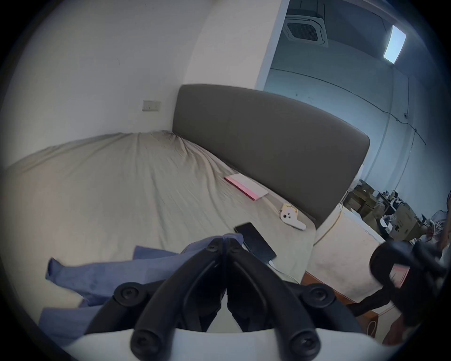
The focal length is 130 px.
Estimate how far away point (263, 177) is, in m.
0.71
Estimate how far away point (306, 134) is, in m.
0.51
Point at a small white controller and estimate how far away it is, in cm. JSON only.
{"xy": [291, 215], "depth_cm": 51.9}
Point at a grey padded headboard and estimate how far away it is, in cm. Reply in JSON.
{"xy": [268, 137], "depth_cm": 63.9}
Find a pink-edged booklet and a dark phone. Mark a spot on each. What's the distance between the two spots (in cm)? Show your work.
Pink-edged booklet: pixel (246, 186), depth ≈ 68.2 cm
Dark phone: pixel (255, 242), depth ≈ 40.2 cm
Difference across the image ≈ 17.1 cm
Depth difference = 68.2 − 40.2 = 28.0 cm
Total distance = √(difference across the image² + depth difference²) = √(17.1² + 28.0²) = 32.8 cm
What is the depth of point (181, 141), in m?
1.03
